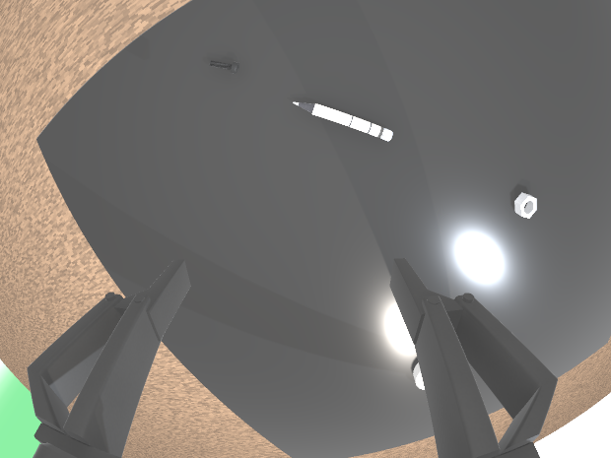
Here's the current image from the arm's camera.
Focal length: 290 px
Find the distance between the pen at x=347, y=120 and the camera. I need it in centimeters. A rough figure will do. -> 24
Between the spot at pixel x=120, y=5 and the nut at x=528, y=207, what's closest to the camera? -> nut at x=528, y=207
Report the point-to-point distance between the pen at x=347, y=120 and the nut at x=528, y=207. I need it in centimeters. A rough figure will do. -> 24
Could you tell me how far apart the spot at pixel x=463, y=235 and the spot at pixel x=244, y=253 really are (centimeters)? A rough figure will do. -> 25
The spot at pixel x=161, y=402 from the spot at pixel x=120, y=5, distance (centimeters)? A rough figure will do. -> 227
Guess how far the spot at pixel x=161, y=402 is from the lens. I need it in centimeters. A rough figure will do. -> 159
